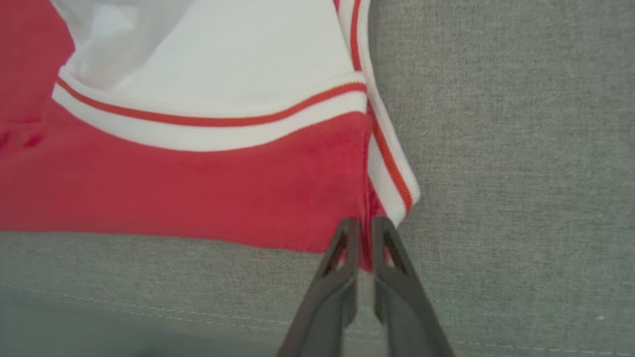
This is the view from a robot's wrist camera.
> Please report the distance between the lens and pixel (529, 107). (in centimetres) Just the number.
12.0
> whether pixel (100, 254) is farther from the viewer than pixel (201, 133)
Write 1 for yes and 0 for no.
1
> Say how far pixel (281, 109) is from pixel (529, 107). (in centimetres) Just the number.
9.6
